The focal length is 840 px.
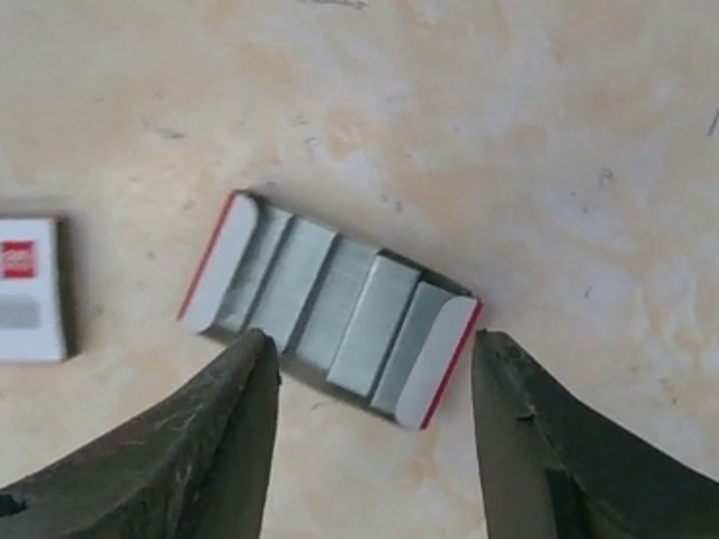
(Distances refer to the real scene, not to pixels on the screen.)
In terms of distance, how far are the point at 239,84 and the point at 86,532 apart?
0.566 feet

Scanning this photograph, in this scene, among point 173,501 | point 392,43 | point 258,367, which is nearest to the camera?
point 173,501

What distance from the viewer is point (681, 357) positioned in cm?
22.4

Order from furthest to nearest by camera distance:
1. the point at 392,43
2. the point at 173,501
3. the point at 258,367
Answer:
the point at 392,43 → the point at 258,367 → the point at 173,501

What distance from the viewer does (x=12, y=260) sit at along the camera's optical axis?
0.224 m

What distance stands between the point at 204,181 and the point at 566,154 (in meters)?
0.097

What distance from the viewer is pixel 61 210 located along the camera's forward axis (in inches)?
9.16

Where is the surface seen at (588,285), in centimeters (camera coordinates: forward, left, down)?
(22.3, -6.2, 0.4)

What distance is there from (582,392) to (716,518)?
0.539 ft

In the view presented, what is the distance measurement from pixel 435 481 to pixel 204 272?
0.086 m

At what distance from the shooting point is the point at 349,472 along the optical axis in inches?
9.36

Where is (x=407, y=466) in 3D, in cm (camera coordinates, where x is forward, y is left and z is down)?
(23.6, -1.4, 5.5)

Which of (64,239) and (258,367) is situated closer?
(258,367)

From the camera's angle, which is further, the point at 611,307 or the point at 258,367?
the point at 611,307

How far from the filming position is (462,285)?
8.71 inches

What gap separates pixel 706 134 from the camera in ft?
0.700

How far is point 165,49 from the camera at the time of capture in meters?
0.223

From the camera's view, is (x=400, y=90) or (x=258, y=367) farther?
(x=400, y=90)

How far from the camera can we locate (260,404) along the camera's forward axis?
0.134 m

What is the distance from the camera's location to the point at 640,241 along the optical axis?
22.0 centimetres

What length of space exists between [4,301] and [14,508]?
6.43 inches

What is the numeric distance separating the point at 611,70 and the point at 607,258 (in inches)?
1.95

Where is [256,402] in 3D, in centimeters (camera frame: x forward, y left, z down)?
(12.8, 1.5, 2.0)
